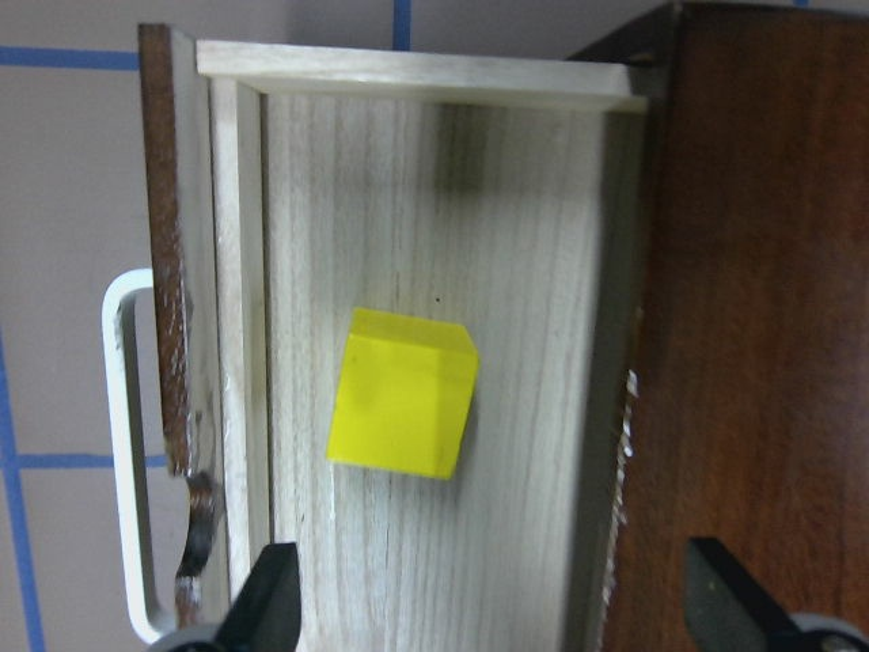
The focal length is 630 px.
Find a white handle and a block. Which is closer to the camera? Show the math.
White handle: pixel (152, 621), depth ≈ 27.1 cm
Block: pixel (409, 370), depth ≈ 22.9 cm
Comparison: 22.9 < 27.1
Closer to the camera: block
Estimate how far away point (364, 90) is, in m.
0.219
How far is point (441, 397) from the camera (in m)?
0.232
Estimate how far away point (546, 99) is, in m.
0.227
